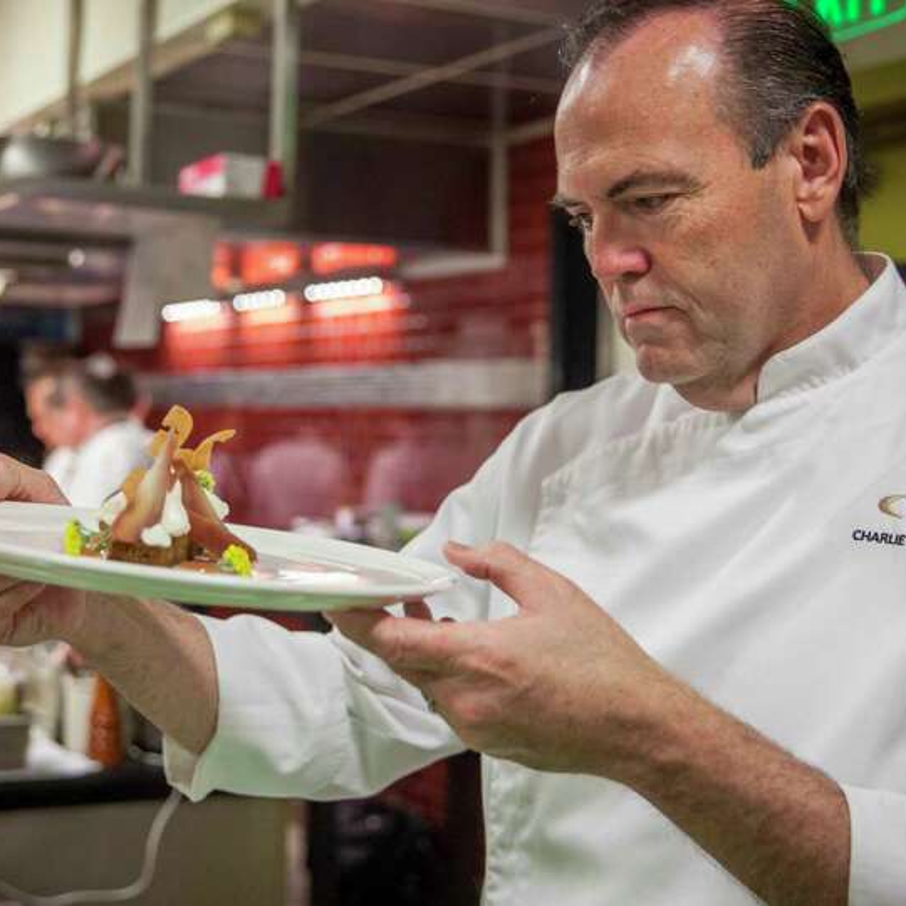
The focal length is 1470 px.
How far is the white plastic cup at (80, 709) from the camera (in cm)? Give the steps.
Endpoints: (79, 675), (77, 754)
True size ~ 16.1 cm
Size in pixels = sqrt((79 - 77)**2 + (754 - 675)**2) = 79 px
Depth = focal length * true size / size in pixels = 1470 * 16.1 / 79 = 299.6 cm
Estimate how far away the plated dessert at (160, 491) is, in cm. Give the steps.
Endpoints: (64, 548), (254, 548)
True size ~ 15.8 cm
Size in pixels = 254 - 64 = 190 px
Depth = focal length * true size / size in pixels = 1470 * 15.8 / 190 = 122.2 cm
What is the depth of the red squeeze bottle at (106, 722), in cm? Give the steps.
Endpoints: (104, 679), (104, 767)
True size ~ 16.8 cm
Size in pixels = 767 - 679 = 88 px
Depth = focal length * true size / size in pixels = 1470 * 16.8 / 88 = 280.6 cm
